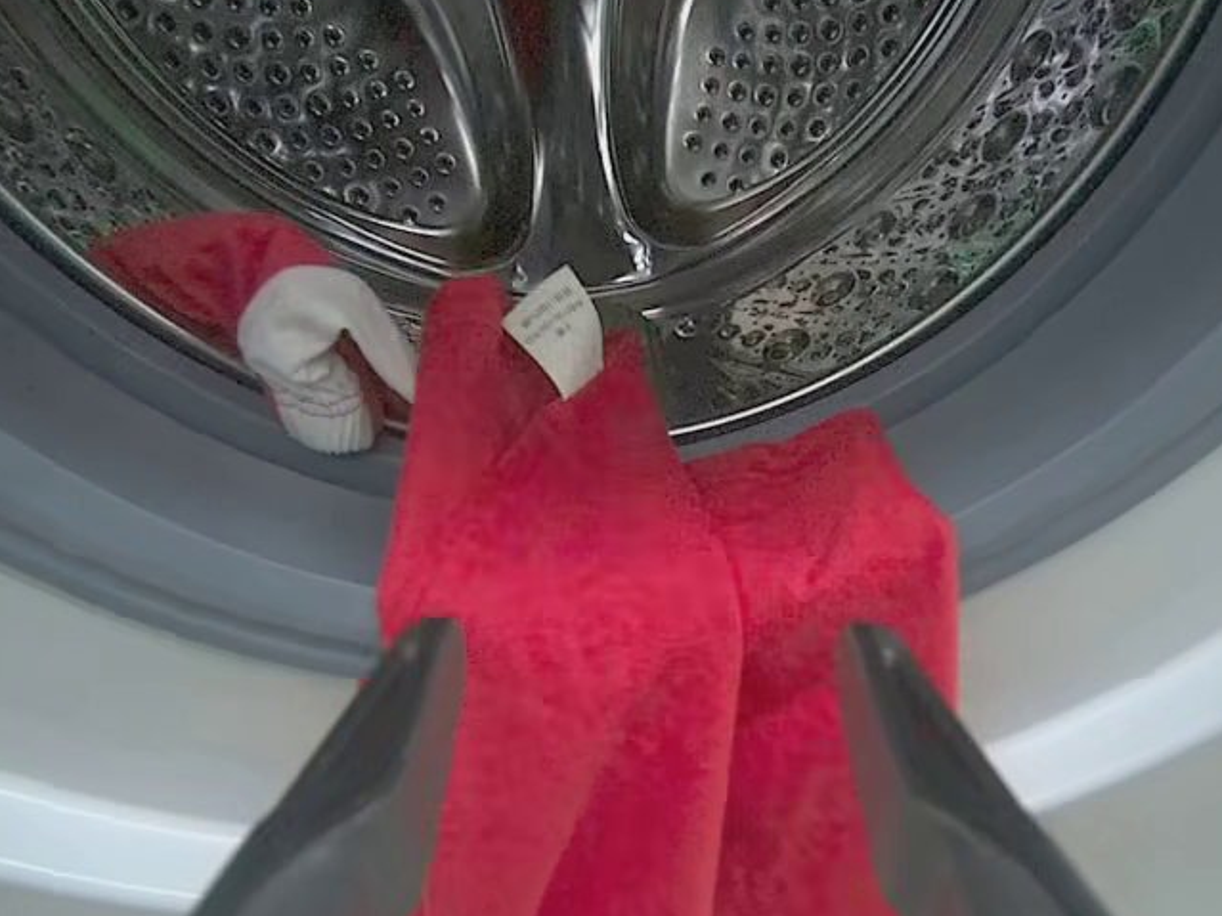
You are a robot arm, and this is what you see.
Prompt: The cloth @ (228, 274) length, in cm? Answer in JSON.
Response: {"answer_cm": 6.7}

Prompt: The cloth @ (228, 274) less wide than 4.9 centimetres? Answer in JSON.
Response: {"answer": true}

